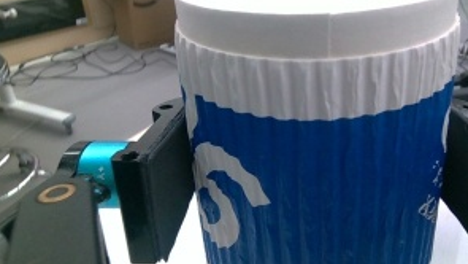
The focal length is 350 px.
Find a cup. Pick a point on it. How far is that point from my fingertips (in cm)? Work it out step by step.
Where the fingertips would meet: at (311, 137), depth ≈ 11.4 cm
Cup: at (319, 163), depth ≈ 6.5 cm
Ahead = object depth - fingertip depth = 6.5 - 11.4 = -4.9 cm
Right of the fingertips ≈ -0.3 cm
Down from the fingertips ≈ 0.2 cm
Straight-line distance = sqrt(ahead^2 + right^2 + down^2) = sqrt((-4.9)^2 + (-0.3)^2 + 0.2^2) = 4.9 cm
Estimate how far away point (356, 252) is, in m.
0.073
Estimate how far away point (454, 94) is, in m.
0.299
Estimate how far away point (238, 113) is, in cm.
6.5
